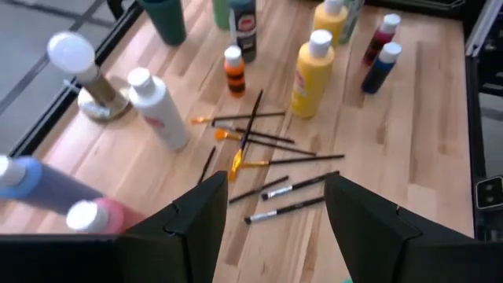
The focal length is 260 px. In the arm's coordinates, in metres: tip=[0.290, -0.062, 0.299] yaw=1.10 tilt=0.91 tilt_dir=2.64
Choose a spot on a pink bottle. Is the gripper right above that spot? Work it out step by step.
Pink bottle: pixel (98, 216)
Spot straight below the gripper: (252, 268)
Offset right in the picture: about -0.153 m
Offset up in the picture: about 0.028 m
Picture right, in the arm's axes = (cos(yaw), sin(yaw)) = (cos(1.10), sin(1.10)) = (0.454, 0.891)
Picture up, in the arm's axes = (-sin(yaw), cos(yaw)) = (-0.891, 0.454)
Move = offset right * picture right + offset up * picture up = -0.153 * (0.454, 0.891) + 0.028 * (-0.891, 0.454) = (-0.094, -0.124) m
New position = tip + move = (0.290, -0.062) + (-0.094, -0.124) = (0.196, -0.186) m
Distance to move = sqrt((-0.094)^2 + (-0.124)^2) = 0.156 m
Lined up (within 0.02 m)? 0.156 >= 0.02, so no
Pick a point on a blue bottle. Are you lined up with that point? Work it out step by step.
Blue bottle: pixel (35, 185)
Spot straight below the gripper: (252, 268)
Offset right in the picture: about -0.250 m
Offset up in the picture: about 0.069 m
Picture right, in the arm's axes = (cos(yaw), sin(yaw)) = (cos(1.10), sin(1.10)) = (0.454, 0.891)
Picture up, in the arm's axes = (-sin(yaw), cos(yaw)) = (-0.891, 0.454)
Move = offset right * picture right + offset up * picture up = -0.250 * (0.454, 0.891) + 0.069 * (-0.891, 0.454) = (-0.175, -0.191) m
New position = tip + move = (0.290, -0.062) + (-0.175, -0.191) = (0.115, -0.253) m
Distance to move = sqrt((-0.175)^2 + (-0.191)^2) = 0.259 m
Lined up (within 0.02 m)? 0.259 >= 0.02, so no
